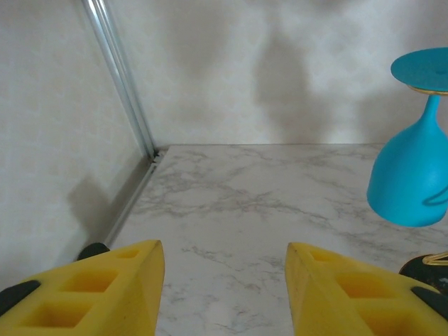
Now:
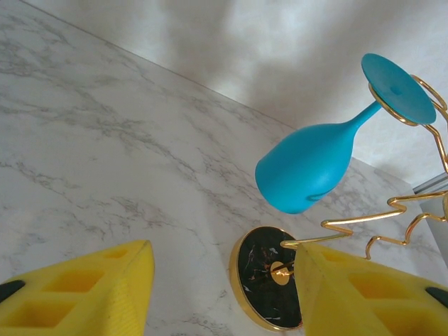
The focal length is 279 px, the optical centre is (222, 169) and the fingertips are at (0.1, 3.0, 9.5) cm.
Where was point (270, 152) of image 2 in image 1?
[370, 174]
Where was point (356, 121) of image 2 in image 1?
[427, 114]
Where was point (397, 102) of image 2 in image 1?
[442, 81]
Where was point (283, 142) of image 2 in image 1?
[377, 162]
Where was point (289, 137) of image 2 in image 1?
[379, 154]
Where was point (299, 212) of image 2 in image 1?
[431, 222]
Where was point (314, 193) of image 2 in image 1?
[429, 195]
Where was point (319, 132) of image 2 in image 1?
[401, 138]
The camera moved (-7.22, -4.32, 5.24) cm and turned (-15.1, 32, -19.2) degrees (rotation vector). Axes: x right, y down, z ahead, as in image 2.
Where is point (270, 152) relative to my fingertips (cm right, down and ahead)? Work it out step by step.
In image 1: (370, 174)
Lens distortion: small
With the camera's turn undone = (370, 174) rotated by (15.1, -32, 19.2) degrees = (208, 121)
Parallax in x = 208 - 270 = -62 px
Pixels from centre = 208 - 222 = -14 px
Depth = (focal length · move right - pixels from centre · move ahead) / parallax = (279 · (-7.22) - (-14) · 5.24) / (-62) = (-2014.38 - (-73.36)) / (-62) = -1941.02 / (-62) = 31.3 cm
Right of the camera = (x - centre x) · depth / focal length = (270 - 222) · 31.3 / 279 = 5.4 cm
Down from the camera = (y - centre y) · depth / focal length = (152 - 169) · 31.3 / 279 = -1.9 cm
From the fingertips = (right, down, depth) - fingertips = (5.4, -1.9, 31.3) - (0.1, 3.0, 9.5) = (5.3, -4.9, 21.8) cm
Between the fingers? no
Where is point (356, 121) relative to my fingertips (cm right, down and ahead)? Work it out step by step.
In image 1: (427, 114)
Lens distortion: small
With the camera's turn undone = (427, 114) rotated by (15.1, -32, 19.2) degrees = (266, 90)
Parallax in x = 266 - 356 = -90 px
Pixels from centre = 266 - 222 = 44 px
Depth = (focal length · move right - pixels from centre · move ahead) / parallax = (279 · (-7.22) - 44 · 5.24) / (-90) = (-2014.38 - 230.56) / (-90) = -2244.94 / (-90) = 24.9 cm
Right of the camera = (x - centre x) · depth / focal length = (356 - 222) · 24.9 / 279 = 12.0 cm
Down from the camera = (y - centre y) · depth / focal length = (121 - 169) · 24.9 / 279 = -4.3 cm
From the fingertips = (right, down, depth) - fingertips = (12.0, -4.3, 24.9) - (0.1, 3.0, 9.5) = (11.9, -7.3, 15.4) cm
Between the fingers? no
